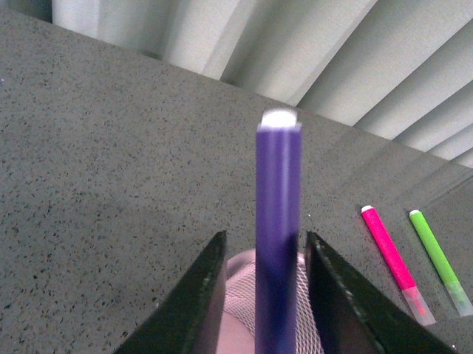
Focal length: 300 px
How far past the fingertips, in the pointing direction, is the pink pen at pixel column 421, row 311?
The axial distance from the jaws to the pink pen at pixel column 421, row 311 is 12.0 centimetres.
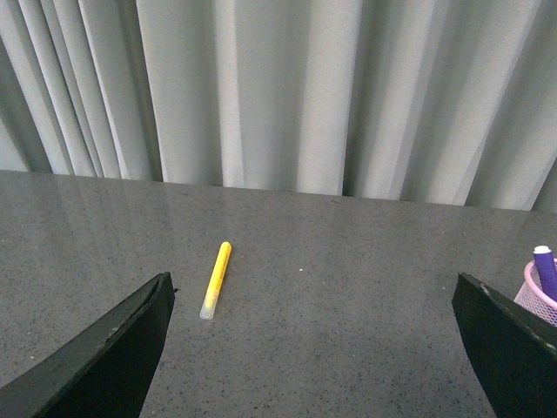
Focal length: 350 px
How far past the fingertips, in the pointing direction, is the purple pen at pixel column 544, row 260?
The axial distance from the jaws to the purple pen at pixel column 544, row 260 is 19.3 centimetres.
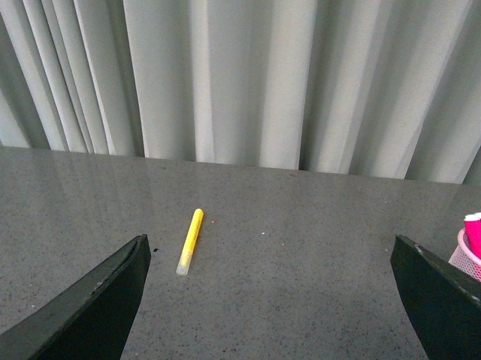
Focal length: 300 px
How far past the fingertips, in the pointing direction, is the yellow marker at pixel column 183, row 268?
The axial distance from the jaws to the yellow marker at pixel column 183, row 268 is 21.9 centimetres.
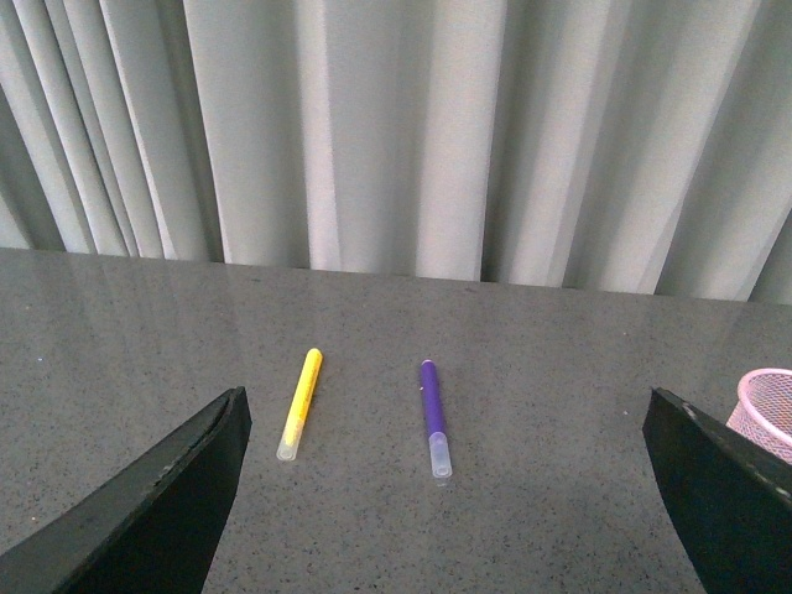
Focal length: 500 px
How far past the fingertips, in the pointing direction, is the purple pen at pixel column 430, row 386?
The axial distance from the jaws to the purple pen at pixel column 430, row 386 is 28.6 centimetres.
